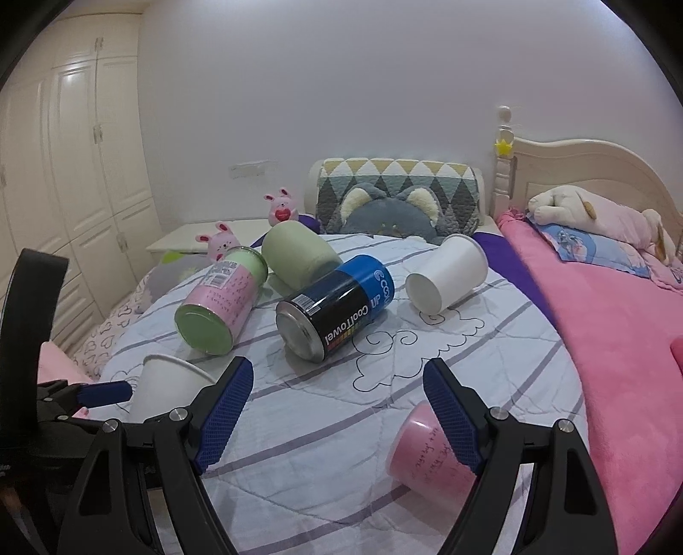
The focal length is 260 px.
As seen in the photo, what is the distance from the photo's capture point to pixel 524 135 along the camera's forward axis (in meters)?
0.793

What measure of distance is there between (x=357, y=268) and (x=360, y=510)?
211 mm

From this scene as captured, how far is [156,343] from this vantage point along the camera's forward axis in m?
0.262

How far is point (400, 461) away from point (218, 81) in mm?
1704

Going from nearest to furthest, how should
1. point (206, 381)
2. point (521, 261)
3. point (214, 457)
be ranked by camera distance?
point (214, 457) < point (206, 381) < point (521, 261)

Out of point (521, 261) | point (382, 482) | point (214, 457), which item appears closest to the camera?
point (214, 457)

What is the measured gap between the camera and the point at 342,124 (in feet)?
3.406

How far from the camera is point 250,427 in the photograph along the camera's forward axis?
181 mm

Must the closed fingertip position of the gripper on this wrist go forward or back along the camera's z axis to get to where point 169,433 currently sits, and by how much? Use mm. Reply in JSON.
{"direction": "back", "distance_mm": 67}

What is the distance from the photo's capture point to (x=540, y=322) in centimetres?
24.9

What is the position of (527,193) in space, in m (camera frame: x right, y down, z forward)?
(0.875, -0.458, 0.915)

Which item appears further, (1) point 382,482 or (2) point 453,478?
(1) point 382,482

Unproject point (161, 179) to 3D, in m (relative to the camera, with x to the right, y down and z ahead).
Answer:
(-1.275, -0.826, 1.474)

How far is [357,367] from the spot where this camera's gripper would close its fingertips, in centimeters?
10.9

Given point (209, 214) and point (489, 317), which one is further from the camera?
point (209, 214)

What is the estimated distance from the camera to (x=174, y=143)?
1.290 metres

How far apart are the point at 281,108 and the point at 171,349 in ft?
4.136

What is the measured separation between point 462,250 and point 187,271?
3.677ft

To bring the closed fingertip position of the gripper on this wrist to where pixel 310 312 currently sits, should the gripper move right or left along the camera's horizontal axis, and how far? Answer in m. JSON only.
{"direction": "left", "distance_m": 0.023}

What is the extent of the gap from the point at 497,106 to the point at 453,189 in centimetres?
48.6

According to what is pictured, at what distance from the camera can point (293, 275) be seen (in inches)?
12.28

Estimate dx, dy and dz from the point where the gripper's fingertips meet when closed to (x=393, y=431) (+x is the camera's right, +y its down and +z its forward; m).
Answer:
(0.041, 0.067, 0.045)

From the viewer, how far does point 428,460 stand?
0.365ft

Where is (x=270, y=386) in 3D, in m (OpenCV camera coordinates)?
(-0.059, 0.083, 0.218)

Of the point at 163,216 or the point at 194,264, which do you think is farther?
the point at 163,216

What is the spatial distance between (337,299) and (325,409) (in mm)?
94

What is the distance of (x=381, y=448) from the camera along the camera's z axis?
0.537ft
